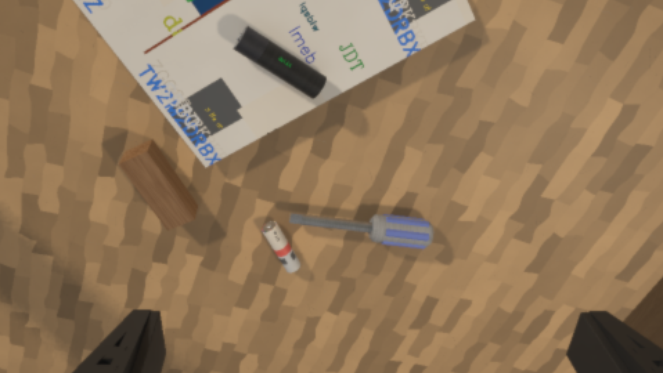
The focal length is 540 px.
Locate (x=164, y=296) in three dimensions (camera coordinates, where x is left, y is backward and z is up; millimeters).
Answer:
(158, -501, -104)

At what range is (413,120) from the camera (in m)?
0.424

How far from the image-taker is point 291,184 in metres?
0.446

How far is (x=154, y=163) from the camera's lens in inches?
15.87

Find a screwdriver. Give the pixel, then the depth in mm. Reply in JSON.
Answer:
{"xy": [378, 228], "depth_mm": 450}

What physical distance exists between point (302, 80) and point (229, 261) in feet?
0.650

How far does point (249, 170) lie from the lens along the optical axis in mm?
436

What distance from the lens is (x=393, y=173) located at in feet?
1.471

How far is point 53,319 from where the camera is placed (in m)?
0.507

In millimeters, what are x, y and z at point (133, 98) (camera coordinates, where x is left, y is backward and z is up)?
(149, -395, 66)

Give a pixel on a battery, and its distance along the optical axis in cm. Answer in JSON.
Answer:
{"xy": [280, 62], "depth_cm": 35.8}

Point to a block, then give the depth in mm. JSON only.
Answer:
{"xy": [158, 184], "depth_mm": 413}

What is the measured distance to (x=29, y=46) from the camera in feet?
1.207

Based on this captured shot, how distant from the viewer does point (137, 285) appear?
0.492 m
